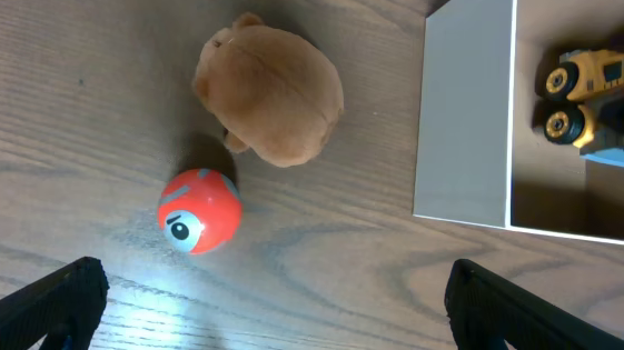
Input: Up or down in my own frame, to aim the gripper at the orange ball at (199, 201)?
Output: Move the gripper down.
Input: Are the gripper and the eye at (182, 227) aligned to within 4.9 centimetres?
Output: no
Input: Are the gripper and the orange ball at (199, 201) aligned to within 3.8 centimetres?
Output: no
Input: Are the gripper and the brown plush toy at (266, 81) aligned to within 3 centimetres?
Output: yes
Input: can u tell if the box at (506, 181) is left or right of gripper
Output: For the box at (506, 181), it's right.
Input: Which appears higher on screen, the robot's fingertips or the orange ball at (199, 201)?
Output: The orange ball at (199, 201) is higher in the photo.
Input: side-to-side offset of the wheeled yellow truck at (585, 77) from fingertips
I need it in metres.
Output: Maybe 0.263 metres right.
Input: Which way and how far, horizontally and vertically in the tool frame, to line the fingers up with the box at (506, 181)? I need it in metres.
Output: Shift 0.143 metres right and 0.040 metres down.
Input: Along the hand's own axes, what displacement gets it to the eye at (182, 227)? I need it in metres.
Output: You'd move 0.055 metres left, 0.073 metres down and 0.114 metres forward.
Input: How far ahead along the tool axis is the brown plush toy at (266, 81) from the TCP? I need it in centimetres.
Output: Looks like 15.1 centimetres.
